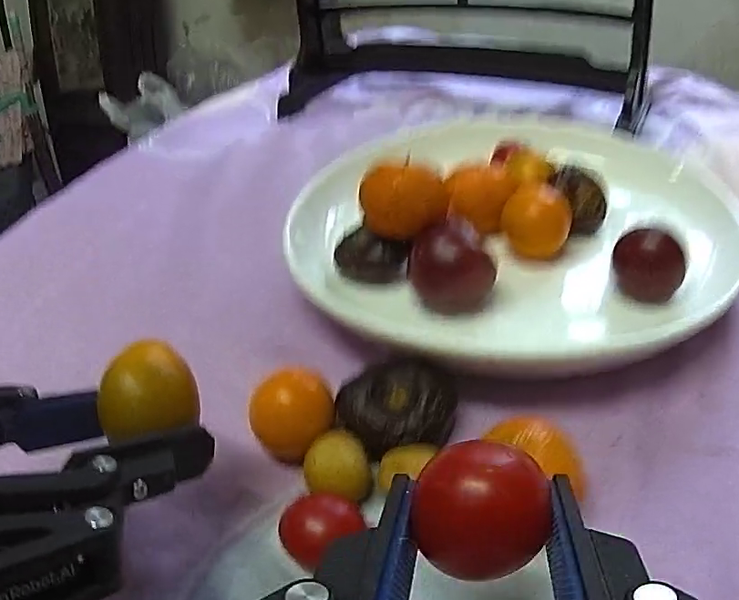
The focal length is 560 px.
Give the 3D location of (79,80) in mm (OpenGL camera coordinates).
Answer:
(-940, 692, -1510)

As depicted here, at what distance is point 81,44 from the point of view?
142.6 cm

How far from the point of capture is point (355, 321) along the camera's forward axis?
23.0cm

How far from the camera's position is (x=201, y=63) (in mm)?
1499

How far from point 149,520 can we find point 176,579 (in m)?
0.03

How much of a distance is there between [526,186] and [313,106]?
1.180 ft

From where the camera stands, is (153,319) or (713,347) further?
(153,319)

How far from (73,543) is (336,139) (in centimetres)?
41.3

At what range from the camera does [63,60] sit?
1515 millimetres

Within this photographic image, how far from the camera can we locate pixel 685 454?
18.9 cm

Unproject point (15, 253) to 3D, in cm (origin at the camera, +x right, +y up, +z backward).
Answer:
(-30.5, 4.5, -41.0)

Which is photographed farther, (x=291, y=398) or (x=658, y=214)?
(x=658, y=214)

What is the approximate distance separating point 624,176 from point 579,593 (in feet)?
1.08

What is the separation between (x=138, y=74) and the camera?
1449 mm

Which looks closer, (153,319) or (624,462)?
(624,462)

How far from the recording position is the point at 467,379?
0.785 feet

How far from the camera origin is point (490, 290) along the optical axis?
278 mm

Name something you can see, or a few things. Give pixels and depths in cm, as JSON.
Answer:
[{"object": "red tomato", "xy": [481, 509], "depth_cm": 10.3}, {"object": "citrus fruit", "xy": [146, 387], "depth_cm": 16.9}]
